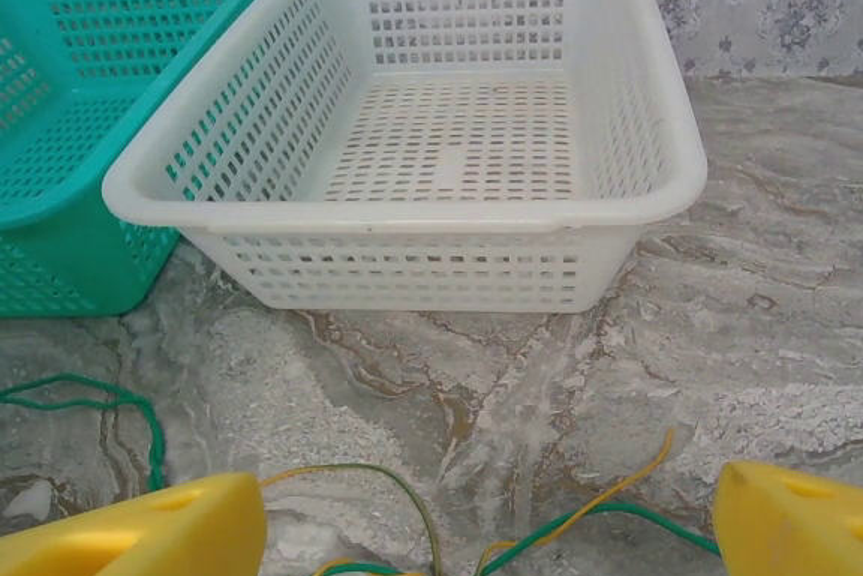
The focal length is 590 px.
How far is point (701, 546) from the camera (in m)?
0.233
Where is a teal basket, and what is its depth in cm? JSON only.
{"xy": [101, 36], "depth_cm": 51.9}
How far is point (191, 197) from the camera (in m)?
0.300
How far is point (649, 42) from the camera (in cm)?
32.1
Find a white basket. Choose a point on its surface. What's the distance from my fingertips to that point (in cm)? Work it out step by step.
Where the fingertips would meet: at (488, 495), depth ≈ 9.3 cm
White basket: at (430, 126), depth ≈ 45.7 cm
Forward = object depth - fingertip depth = 45.7 - 9.3 = 36.4 cm
Right of the fingertips ≈ -4.1 cm
Down from the fingertips ≈ -15.0 cm
Distance = √(forward² + right² + down²) = √(36.4² + (-4.1)² + (-15.0)²) = 39.6 cm
